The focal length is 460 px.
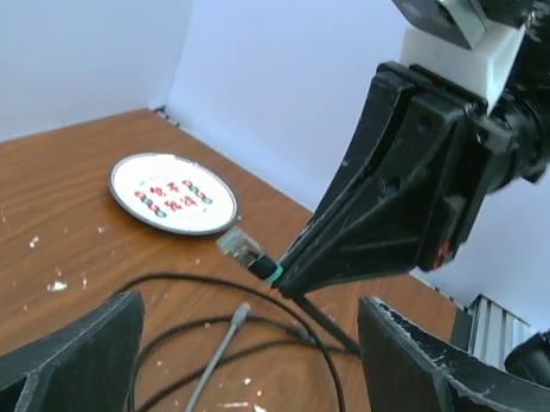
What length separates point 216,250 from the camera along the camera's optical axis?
0.656 metres

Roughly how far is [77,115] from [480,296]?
0.779 m

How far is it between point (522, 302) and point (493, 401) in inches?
33.53

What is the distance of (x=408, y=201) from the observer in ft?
0.758

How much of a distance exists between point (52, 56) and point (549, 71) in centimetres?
65.6

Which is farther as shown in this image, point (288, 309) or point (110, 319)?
point (288, 309)

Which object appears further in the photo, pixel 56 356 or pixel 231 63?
pixel 231 63

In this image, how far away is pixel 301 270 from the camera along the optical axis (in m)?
0.237

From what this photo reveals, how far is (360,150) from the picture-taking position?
24.2cm

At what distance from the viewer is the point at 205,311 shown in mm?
555

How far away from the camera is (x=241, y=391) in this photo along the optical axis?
1.584ft

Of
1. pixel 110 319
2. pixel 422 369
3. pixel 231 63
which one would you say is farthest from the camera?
pixel 231 63

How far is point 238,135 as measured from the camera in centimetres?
95.1

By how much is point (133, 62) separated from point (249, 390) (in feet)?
2.036

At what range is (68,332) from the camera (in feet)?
0.342

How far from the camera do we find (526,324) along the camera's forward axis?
0.807 metres

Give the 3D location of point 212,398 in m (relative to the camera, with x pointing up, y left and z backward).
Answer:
(-0.197, 0.064, -0.463)

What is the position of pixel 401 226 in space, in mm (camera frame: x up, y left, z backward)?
(-11, -66, -242)

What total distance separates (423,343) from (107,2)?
0.761 m

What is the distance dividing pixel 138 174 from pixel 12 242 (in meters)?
0.229

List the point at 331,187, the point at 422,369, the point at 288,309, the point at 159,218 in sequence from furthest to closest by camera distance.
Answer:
the point at 159,218 > the point at 288,309 > the point at 331,187 > the point at 422,369

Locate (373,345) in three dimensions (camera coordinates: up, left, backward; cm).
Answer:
(-3.8, -2.7, -12.5)

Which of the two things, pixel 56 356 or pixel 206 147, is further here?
pixel 206 147
